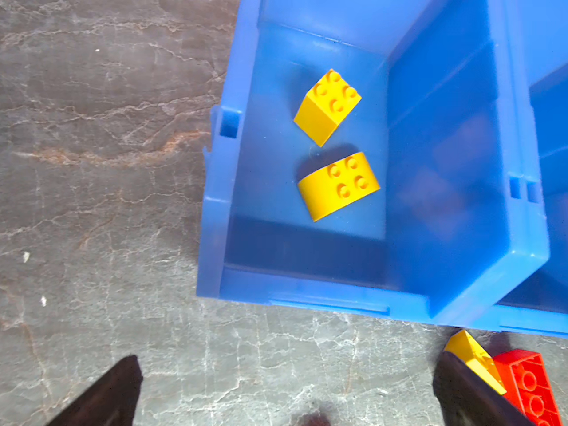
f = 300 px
(1) The arm nudges the yellow lego at (333, 97) directly toward the yellow brick at (463, 345). In which image direction does the yellow lego at (333, 97) move, right or left?
a. left b. right
Solution: b.
(2) In pixel coordinates with the origin at the top-left and y increasing downward, which has the smaller y value: the yellow brick at (463, 345) or the yellow lego at (333, 97)?
a. the yellow lego b. the yellow brick
Solution: a.
